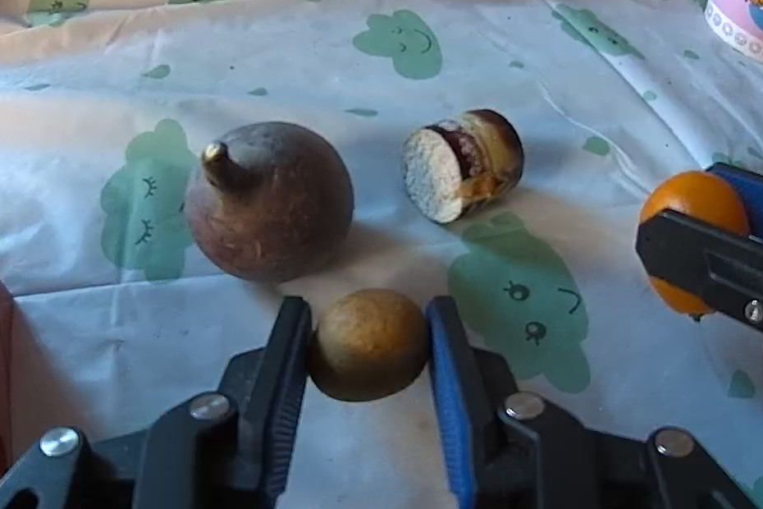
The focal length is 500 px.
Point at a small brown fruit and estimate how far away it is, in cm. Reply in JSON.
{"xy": [370, 347], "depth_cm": 10.1}
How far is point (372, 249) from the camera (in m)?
0.162
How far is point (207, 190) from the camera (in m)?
0.127
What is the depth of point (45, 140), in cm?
18.8
